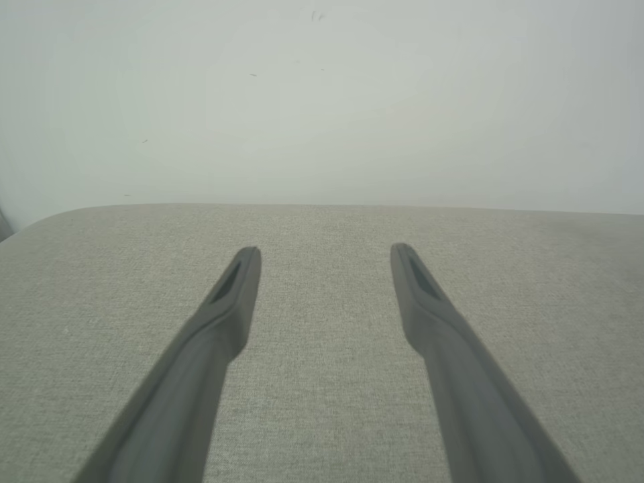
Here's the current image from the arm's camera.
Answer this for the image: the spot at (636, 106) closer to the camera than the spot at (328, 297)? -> no
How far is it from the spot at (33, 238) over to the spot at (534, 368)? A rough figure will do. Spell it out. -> fifty-five centimetres
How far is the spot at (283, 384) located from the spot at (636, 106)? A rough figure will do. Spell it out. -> eighty-one centimetres
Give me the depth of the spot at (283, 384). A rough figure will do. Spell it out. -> twenty-three centimetres
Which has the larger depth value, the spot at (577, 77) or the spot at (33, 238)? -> the spot at (577, 77)
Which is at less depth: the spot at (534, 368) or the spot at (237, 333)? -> the spot at (237, 333)
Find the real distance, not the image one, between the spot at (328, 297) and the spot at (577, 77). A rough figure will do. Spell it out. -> sixty-three centimetres
